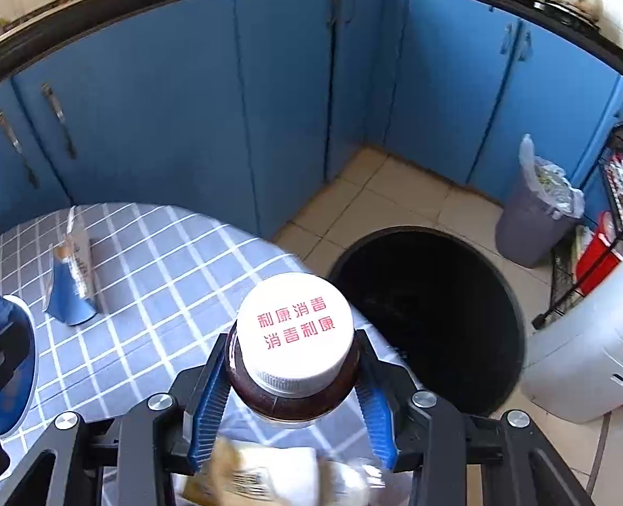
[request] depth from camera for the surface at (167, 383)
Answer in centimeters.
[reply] 17.4 centimeters
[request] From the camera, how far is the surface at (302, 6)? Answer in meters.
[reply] 0.566 meters
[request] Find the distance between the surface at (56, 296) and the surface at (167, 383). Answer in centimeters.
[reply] 10.7 centimeters
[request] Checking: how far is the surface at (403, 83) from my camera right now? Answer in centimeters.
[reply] 104.9 centimeters
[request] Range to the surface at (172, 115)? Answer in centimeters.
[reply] 45.1 centimeters
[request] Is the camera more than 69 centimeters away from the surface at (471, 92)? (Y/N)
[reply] Y
